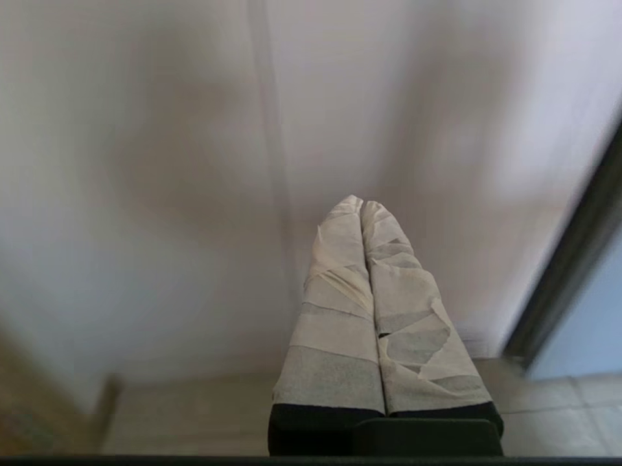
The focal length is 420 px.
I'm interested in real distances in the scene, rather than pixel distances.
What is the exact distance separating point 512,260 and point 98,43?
2.600ft

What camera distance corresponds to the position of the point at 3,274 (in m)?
0.721

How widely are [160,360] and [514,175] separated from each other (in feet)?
2.828

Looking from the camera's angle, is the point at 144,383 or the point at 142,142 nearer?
the point at 142,142

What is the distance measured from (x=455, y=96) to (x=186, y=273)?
0.556 metres

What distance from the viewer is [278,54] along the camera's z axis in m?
0.535

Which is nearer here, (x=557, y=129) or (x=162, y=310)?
(x=557, y=129)

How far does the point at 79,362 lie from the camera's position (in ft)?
3.047

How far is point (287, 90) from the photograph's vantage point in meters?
0.570

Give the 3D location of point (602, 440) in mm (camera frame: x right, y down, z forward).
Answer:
(689, 493, 979)

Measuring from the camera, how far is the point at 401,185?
69.4cm

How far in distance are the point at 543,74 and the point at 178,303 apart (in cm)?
75.1

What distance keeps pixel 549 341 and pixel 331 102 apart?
0.744 m

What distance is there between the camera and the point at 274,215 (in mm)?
722

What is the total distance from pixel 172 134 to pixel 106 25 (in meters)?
0.152

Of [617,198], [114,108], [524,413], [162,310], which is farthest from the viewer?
[524,413]

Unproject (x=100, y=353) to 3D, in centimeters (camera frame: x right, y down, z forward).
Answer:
(-47.7, 27.4, 96.9)

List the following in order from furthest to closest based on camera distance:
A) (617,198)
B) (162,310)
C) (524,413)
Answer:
(524,413)
(162,310)
(617,198)

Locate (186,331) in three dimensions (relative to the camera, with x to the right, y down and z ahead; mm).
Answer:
(-276, 217, 940)

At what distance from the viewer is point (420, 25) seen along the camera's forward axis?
1.703ft

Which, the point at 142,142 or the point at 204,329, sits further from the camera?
the point at 204,329

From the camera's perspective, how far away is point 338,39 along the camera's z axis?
1.728ft

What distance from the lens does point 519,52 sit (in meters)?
0.550
